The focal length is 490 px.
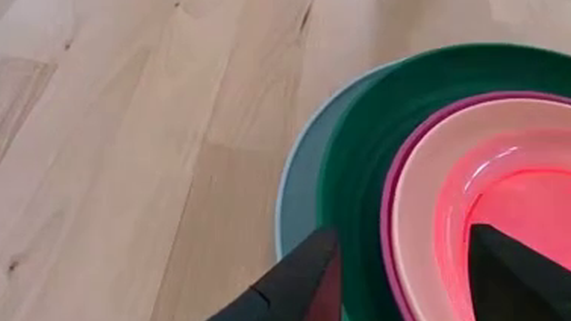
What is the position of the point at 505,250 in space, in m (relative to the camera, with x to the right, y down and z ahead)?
(0.040, 0.016, 0.085)

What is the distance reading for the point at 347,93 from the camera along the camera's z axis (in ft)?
0.993

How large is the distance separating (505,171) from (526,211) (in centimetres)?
2.2

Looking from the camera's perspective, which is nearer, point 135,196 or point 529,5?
point 135,196

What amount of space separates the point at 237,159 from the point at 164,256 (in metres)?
0.065

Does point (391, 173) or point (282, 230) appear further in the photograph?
point (282, 230)

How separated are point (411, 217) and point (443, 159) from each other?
38 mm

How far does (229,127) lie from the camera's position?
0.938 ft

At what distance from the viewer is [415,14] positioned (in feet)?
1.196

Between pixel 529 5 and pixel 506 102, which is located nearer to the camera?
pixel 506 102

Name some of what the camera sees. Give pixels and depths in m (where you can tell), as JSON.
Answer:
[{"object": "dark green plate", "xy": [364, 152], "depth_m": 0.237}, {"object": "cream plate", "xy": [455, 176], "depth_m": 0.231}, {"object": "magenta plate", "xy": [400, 206], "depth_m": 0.213}, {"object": "light blue plate", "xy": [300, 212]}]

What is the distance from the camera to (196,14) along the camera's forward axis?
34.4 centimetres

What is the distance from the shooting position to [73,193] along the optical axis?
0.255m

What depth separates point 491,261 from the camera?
8.4 centimetres

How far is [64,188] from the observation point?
25.7cm

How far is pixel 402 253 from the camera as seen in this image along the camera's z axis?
0.202 metres

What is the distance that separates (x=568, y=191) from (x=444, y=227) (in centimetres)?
8.0

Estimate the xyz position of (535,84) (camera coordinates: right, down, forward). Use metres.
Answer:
(0.148, -0.046, 0.277)
